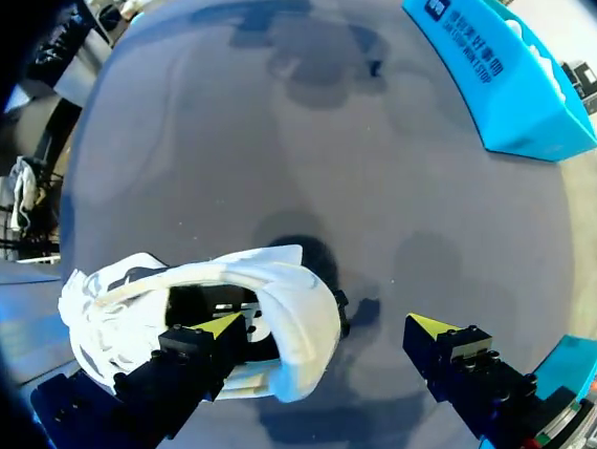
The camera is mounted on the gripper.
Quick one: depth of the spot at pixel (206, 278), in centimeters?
It's about 9.7 cm away.
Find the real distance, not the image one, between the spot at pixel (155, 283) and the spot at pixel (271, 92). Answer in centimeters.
20.7 cm
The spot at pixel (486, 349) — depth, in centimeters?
Somewhere near 5.0 cm.
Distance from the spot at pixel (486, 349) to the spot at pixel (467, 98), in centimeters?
Around 31.6 cm.
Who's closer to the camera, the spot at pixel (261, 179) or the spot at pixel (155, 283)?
I'd say the spot at pixel (155, 283).
